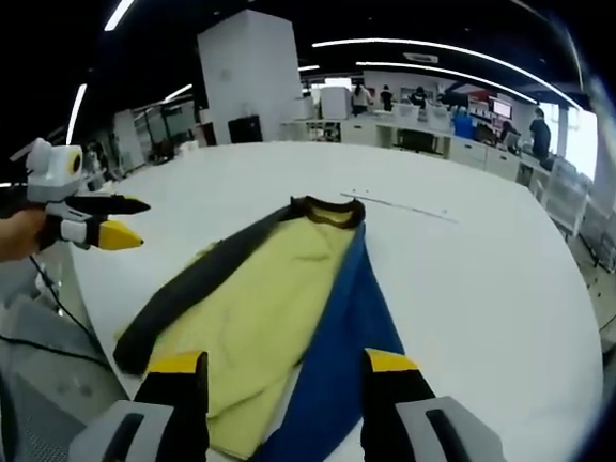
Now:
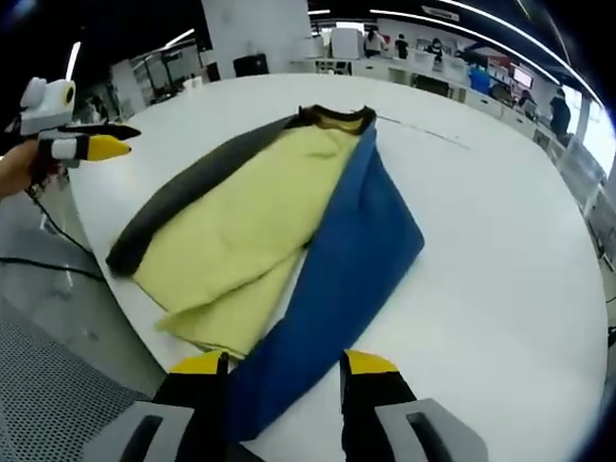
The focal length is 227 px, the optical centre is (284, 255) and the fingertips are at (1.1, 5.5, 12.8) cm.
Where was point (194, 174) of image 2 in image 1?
[193, 277]
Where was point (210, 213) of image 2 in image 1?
[210, 320]
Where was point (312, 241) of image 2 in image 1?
[304, 362]
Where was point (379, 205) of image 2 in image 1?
[365, 318]
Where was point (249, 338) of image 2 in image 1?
[251, 446]
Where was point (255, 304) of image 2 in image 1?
[255, 418]
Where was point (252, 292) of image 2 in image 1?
[253, 407]
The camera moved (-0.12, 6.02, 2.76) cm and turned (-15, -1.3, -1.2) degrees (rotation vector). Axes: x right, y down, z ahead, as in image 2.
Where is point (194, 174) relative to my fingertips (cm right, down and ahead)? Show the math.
In image 1: (193, 277)
Lens distortion: too large to triangulate
Depth by eye ≈ 28.3 cm
Right of the camera ≈ -12.4 cm
Down from the camera ≈ -11.2 cm
Offset = (right, down, depth) - fingertips = (-12.4, -11.2, 28.3) - (1.1, 5.5, 12.8) = (-13.5, -16.7, 15.5) cm
Would the fingertips close on that exact spot? no
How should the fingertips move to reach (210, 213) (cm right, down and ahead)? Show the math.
In image 1: (210, 320)
Lens distortion: too large to triangulate
Depth by eye ≈ 25.6 cm
Right of the camera ≈ -8.7 cm
Down from the camera ≈ -5.0 cm
Offset = (right, down, depth) - fingertips = (-8.7, -5.0, 25.6) - (1.1, 5.5, 12.8) = (-9.8, -10.5, 12.8) cm
Would the fingertips close on that exact spot? no
